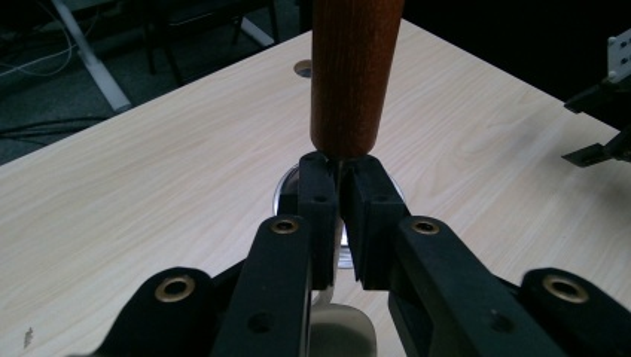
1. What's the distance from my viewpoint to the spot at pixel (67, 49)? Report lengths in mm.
~1600 millimeters
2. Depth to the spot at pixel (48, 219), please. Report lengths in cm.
~33.9 centimeters
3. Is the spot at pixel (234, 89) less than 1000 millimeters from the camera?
Yes
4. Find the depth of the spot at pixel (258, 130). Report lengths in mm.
~428 millimeters
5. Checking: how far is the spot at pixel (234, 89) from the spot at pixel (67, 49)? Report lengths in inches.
~65.7 inches
